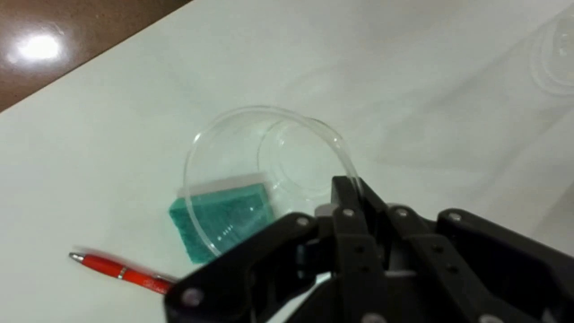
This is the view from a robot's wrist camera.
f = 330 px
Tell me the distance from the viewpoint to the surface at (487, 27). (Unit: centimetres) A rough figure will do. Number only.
23
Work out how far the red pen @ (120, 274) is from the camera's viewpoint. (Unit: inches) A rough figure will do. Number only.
13
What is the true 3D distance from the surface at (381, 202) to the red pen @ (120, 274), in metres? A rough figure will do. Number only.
0.29
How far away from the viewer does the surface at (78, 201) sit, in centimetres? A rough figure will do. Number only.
30
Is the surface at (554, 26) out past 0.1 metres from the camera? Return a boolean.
True
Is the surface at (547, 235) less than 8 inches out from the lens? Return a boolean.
False
